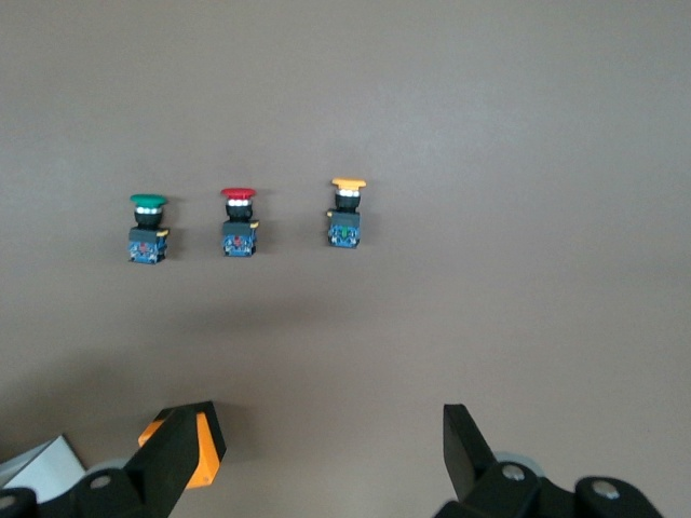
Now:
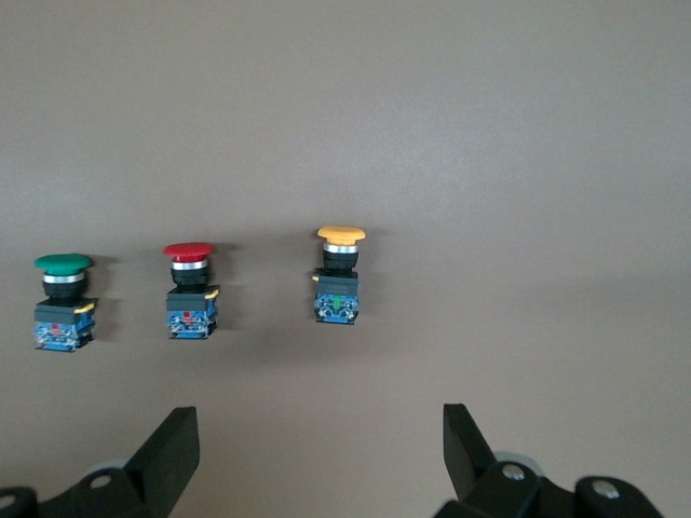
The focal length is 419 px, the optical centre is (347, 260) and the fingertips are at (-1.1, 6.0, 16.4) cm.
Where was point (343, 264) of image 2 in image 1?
[349, 204]
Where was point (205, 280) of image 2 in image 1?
[250, 214]
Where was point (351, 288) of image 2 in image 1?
[355, 221]
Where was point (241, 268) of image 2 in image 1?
[275, 207]
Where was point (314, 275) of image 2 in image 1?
[329, 212]
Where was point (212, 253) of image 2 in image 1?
[254, 195]
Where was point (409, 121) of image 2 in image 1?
[400, 102]
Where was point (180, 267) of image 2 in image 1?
[233, 203]
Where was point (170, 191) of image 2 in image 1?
[224, 149]
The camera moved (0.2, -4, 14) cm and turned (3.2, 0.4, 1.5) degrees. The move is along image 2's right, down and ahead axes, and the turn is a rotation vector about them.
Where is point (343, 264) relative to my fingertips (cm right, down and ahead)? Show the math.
Match in image 1: (349, 204)
Lens distortion: small
Corrected for the turn = (349, 204) rotated by (-3.2, -0.4, -1.5) degrees = (345, 228)
Disparity in y = 228 - 264 = -36 px
Pixels from centre = 228 - 260 = -32 px
Depth = (focal length * move down - pixels from centre * move ahead) / disparity = (419 * (-4) - (-32) * 14) / (-36) = (-1676 - (-448)) / (-36) = -1228 / (-36) = 34.1 cm
Right of the camera = (x - centre x) * depth / focal length = (343 - 347) * 34.1 / 419 = -0.3 cm
Down from the camera = (y - centre y) * depth / focal length = (264 - 260) * 34.1 / 419 = 0.3 cm
Offset = (right, down, depth) - fingertips = (-0.3, 0.3, 34.1) - (-1.1, 6.0, 16.4) = (0.8, -5.7, 17.7) cm
Would the fingertips close on that exact spot? no
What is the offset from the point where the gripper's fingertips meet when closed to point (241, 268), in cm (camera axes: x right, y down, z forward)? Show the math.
Match in image 1: (275, 207)
Lens distortion: small
Corrected for the turn = (275, 207) rotated by (-3.2, -0.4, -1.5) degrees = (271, 233)
Disparity in y = 233 - 268 = -35 px
Pixels from centre = 233 - 260 = -27 px
Depth = (focal length * move down - pixels from centre * move ahead) / disparity = (419 * (-4) - (-27) * 14) / (-35) = (-1676 - (-378)) / (-35) = -1298 / (-35) = 37.1 cm
Right of the camera = (x - centre x) * depth / focal length = (241 - 347) * 37.1 / 419 = -9.4 cm
Down from the camera = (y - centre y) * depth / focal length = (268 - 260) * 37.1 / 419 = 0.7 cm
Offset = (right, down, depth) - fingertips = (-9.4, 0.7, 37.1) - (-1.1, 6.0, 16.4) = (-8.3, -5.3, 20.7) cm
Would the fingertips close on that exact spot? no
